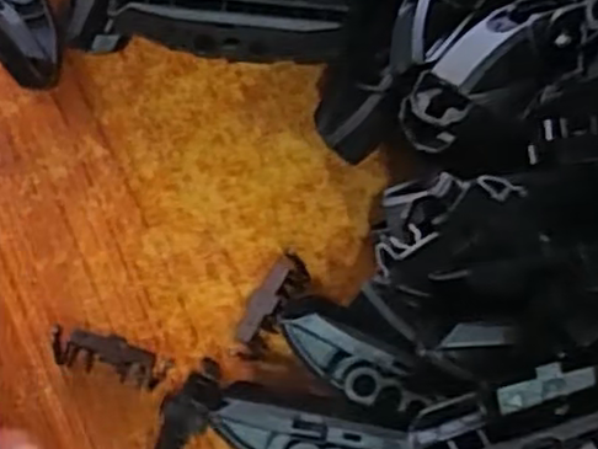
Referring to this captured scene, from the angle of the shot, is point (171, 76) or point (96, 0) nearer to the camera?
point (96, 0)

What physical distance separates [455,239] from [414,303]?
0.06 metres

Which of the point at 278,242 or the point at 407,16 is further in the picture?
the point at 278,242

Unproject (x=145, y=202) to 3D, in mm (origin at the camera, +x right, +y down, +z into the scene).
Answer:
(-49, -7, 263)

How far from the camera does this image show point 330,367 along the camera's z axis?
0.24m

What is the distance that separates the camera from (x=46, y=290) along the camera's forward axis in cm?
25.4

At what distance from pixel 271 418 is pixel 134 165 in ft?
0.29

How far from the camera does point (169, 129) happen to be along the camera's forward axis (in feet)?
0.88

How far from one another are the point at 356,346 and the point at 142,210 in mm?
78

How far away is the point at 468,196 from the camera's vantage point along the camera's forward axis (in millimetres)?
185

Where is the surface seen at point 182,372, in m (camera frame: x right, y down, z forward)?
(-0.035, 0.044, 0.255)

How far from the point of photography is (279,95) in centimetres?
27.6

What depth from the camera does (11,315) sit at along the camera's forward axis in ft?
0.82

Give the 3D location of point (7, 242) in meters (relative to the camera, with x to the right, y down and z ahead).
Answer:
(-0.090, 0.006, 0.253)

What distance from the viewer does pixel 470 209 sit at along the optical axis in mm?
187

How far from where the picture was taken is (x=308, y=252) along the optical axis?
268 millimetres

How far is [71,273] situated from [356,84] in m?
0.10

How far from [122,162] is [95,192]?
13 millimetres

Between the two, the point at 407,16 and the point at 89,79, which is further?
the point at 89,79

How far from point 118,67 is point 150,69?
0.01 m

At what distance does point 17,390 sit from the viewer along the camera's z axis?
24.7 centimetres
